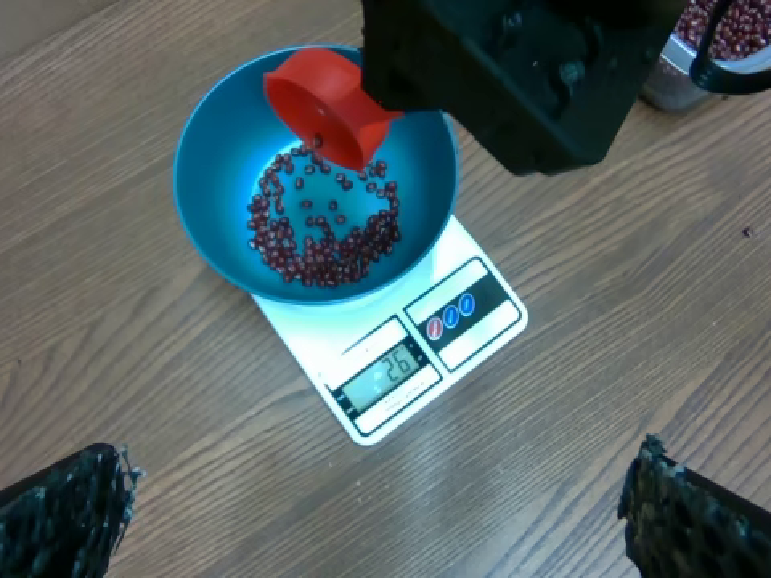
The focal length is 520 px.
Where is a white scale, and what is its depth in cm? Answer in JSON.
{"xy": [387, 345], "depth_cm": 36.1}
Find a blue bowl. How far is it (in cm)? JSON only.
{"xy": [235, 137], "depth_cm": 34.6}
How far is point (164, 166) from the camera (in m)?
0.42
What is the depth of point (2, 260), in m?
0.40
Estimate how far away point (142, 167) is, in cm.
41.7
